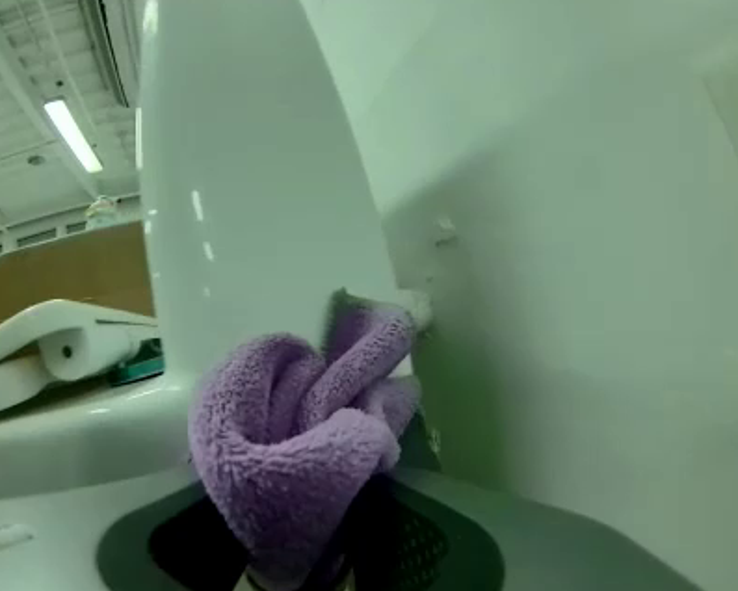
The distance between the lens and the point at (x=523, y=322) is 0.233 m.
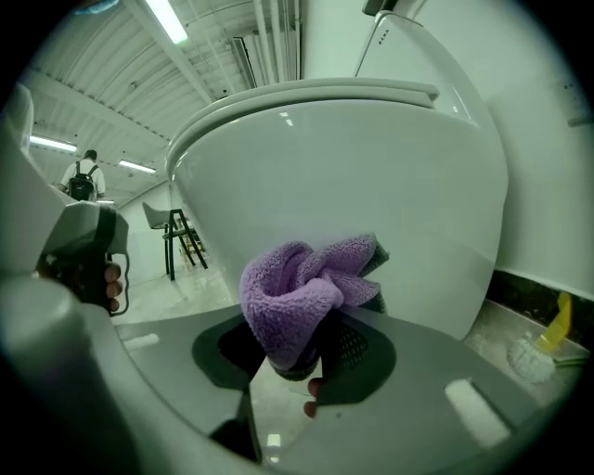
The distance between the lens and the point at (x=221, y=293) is 0.665 m.
